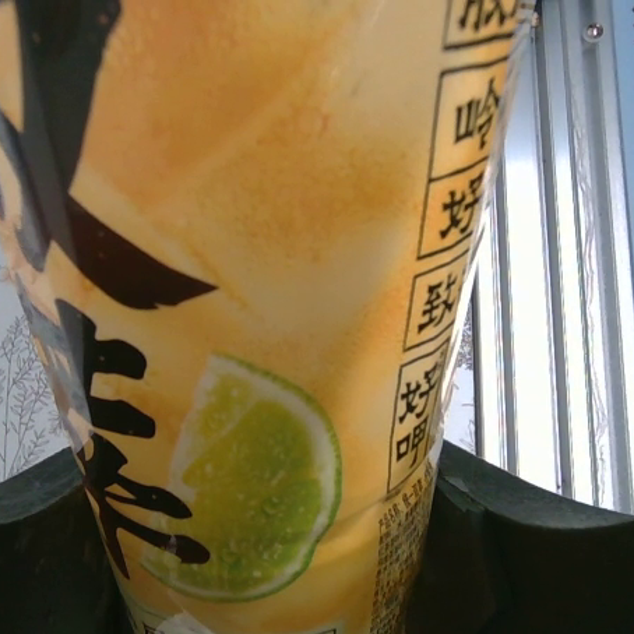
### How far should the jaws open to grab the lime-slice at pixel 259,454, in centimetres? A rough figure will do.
2 cm

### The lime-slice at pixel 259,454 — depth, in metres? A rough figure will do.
0.07 m

